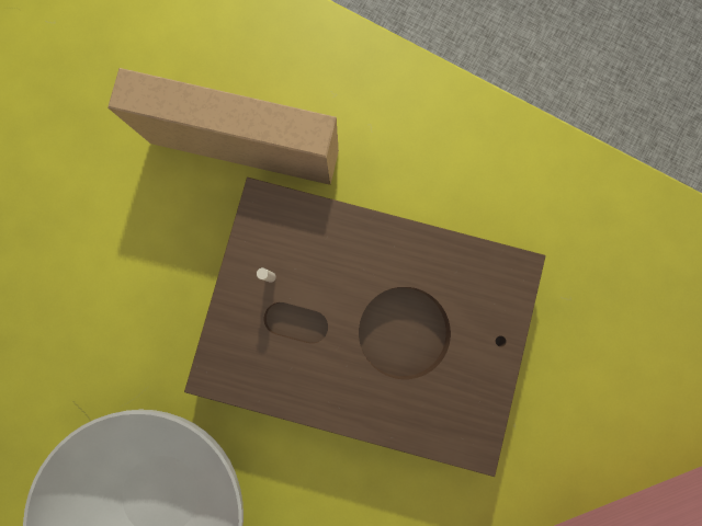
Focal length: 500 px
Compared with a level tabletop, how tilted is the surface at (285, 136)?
approximately 0 degrees
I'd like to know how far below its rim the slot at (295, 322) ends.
approximately 0.3in
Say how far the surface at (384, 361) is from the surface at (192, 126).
approximately 6.1in
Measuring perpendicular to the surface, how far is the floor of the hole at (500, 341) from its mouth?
approximately 0.4in
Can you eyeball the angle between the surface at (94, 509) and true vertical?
approximately 55 degrees
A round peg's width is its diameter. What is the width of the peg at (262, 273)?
approximately 0.2in
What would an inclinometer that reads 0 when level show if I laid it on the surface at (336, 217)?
approximately 0 degrees
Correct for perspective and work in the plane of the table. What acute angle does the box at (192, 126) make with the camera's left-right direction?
approximately 13 degrees
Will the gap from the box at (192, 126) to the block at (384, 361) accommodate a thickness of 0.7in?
no
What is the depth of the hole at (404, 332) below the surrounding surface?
approximately 0.5in
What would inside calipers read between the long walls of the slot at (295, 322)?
approximately 0.7in
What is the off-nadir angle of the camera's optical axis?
approximately 5 degrees
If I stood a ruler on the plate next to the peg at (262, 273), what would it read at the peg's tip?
approximately 1.0in
